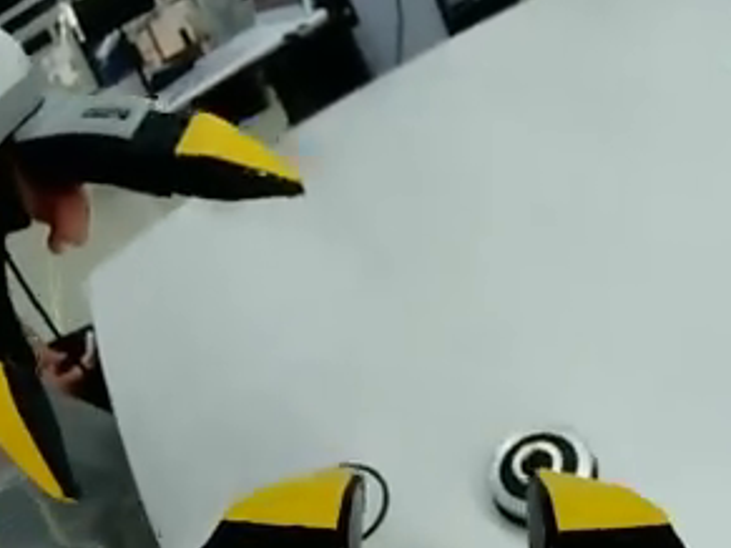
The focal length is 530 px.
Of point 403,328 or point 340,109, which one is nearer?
point 403,328

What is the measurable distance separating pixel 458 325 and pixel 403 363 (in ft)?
0.123

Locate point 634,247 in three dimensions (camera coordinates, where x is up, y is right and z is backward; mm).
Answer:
(13, 154, -279)

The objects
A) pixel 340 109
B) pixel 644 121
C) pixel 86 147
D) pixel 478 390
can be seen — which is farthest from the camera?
pixel 340 109

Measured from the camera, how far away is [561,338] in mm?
255

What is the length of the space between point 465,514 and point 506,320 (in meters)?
0.113

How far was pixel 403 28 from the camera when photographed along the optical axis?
1.942m

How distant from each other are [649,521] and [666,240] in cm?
24.2

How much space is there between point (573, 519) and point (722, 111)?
0.400 meters

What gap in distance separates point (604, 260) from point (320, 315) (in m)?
0.181

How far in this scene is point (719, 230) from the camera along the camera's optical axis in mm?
257

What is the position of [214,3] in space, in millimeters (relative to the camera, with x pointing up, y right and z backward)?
(2132, -1300, -3805)

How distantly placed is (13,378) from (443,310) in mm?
229

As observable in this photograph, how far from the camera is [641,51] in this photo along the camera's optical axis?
1.592 feet

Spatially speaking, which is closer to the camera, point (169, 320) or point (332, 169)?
point (169, 320)

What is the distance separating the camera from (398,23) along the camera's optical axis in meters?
1.943

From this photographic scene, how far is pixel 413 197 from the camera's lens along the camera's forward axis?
419 mm

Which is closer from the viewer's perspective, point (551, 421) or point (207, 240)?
point (551, 421)

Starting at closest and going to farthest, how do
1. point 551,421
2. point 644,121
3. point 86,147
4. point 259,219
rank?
point 86,147
point 551,421
point 644,121
point 259,219

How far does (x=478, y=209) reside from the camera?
0.369 m

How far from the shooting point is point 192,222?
1.832 feet

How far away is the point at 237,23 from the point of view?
3939 millimetres

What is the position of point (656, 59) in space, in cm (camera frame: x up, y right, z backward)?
(21.9, 29.7, -45.5)
